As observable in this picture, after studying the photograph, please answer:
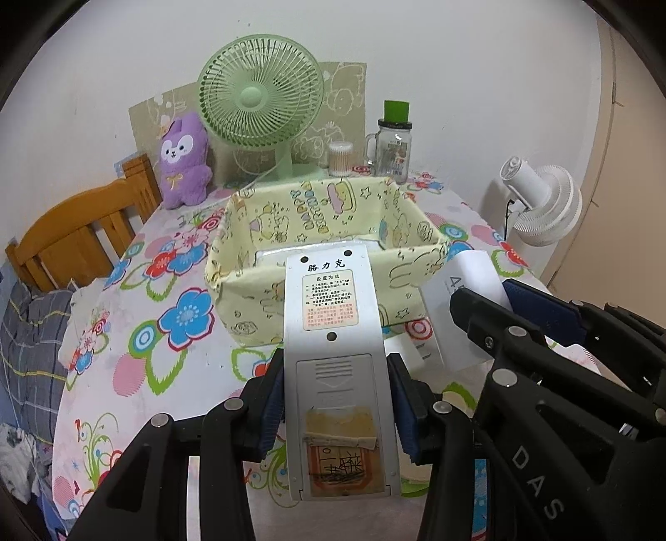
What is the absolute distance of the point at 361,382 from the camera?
96 millimetres

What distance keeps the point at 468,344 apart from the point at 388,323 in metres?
0.126

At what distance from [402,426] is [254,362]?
182mm

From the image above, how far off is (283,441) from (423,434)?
0.150m

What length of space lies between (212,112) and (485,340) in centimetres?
46.2

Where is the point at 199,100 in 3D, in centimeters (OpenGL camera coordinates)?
(-22.7, 31.7, -29.2)

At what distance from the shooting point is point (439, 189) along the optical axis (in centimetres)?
50.7

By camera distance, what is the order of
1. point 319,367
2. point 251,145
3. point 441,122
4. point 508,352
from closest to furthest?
point 508,352
point 319,367
point 251,145
point 441,122

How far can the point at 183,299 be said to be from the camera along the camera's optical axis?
287 millimetres

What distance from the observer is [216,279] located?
16.7cm

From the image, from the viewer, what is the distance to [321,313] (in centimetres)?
11.3

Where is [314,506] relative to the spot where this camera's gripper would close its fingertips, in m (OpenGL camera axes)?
(-0.015, -0.125, -0.009)

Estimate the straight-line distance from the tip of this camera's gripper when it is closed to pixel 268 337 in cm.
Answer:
11.6

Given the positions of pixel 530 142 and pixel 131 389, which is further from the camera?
pixel 530 142

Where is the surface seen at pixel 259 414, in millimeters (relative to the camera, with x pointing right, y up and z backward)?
(-24, -39, -72)

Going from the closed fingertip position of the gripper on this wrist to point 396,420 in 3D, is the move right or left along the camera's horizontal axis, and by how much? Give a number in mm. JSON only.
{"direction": "right", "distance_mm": 23}

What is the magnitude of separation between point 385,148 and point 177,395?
54.0cm

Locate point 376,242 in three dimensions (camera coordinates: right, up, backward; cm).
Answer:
(5.6, 6.6, -34.2)

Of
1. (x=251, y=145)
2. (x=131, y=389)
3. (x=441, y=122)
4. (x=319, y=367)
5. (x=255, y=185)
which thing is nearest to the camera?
(x=319, y=367)

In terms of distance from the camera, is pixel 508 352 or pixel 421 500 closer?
pixel 508 352

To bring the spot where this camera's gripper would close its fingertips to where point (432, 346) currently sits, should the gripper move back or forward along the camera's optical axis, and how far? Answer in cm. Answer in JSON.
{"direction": "forward", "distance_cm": 10.7}

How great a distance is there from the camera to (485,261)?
0.116m

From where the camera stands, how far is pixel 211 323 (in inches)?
10.30

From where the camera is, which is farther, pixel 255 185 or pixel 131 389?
pixel 255 185

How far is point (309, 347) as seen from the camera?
10.5cm

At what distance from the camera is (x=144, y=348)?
23.4 cm

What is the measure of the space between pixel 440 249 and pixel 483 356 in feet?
0.336
